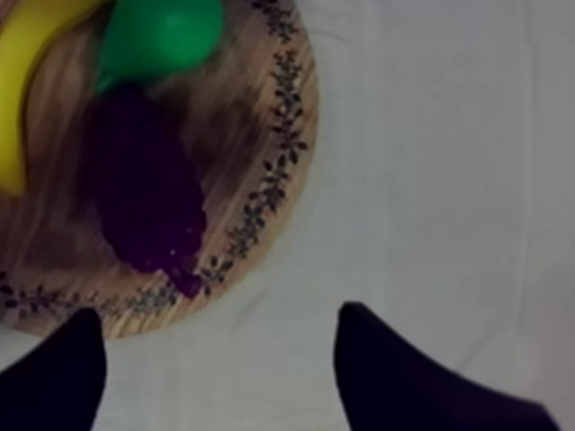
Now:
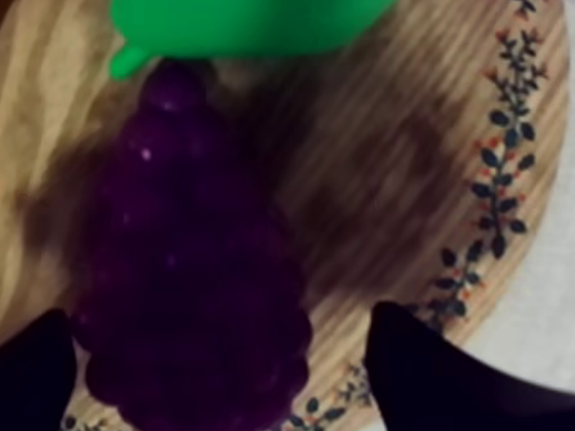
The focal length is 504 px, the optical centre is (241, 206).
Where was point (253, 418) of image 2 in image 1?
[182, 235]
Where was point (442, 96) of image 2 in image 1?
[249, 87]
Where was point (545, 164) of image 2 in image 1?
[309, 112]
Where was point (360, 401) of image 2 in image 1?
[239, 255]
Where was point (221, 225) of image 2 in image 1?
[157, 140]
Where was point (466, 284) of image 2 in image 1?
[281, 179]
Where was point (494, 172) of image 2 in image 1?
[282, 119]
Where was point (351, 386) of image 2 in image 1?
[232, 245]
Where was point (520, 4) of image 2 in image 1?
[283, 38]
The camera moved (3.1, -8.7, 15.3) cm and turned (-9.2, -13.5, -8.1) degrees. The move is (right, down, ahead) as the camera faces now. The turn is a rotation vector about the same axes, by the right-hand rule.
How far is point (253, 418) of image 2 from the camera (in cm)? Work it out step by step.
In image 1: (182, 235)
Lens distortion: too large to triangulate
Depth by eye ≈ 12.9 cm
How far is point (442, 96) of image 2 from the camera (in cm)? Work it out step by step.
In image 1: (249, 87)
Lens distortion: too large to triangulate
Depth by eye ≈ 14.2 cm
